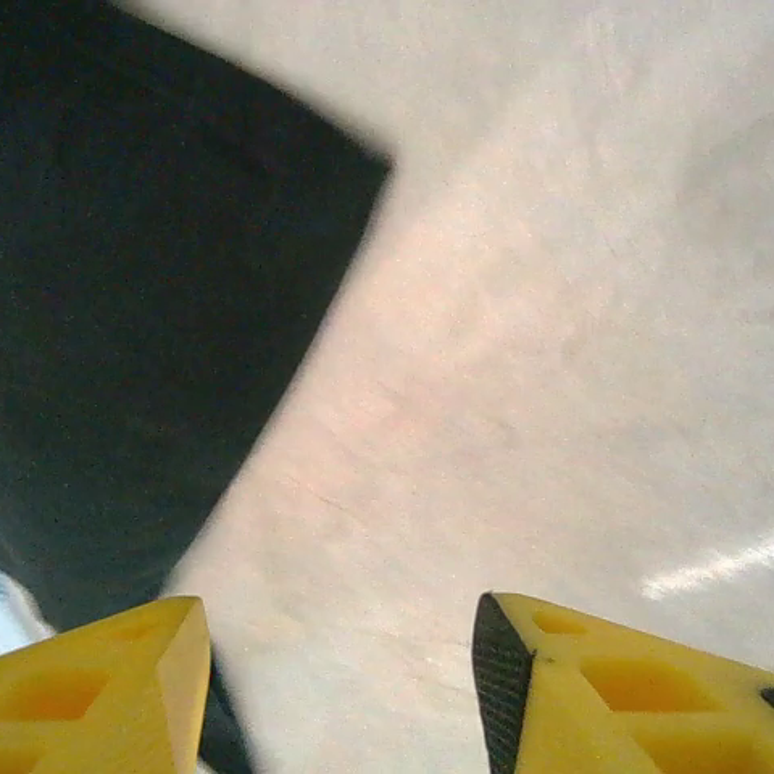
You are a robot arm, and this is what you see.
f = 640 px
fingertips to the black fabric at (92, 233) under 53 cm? yes
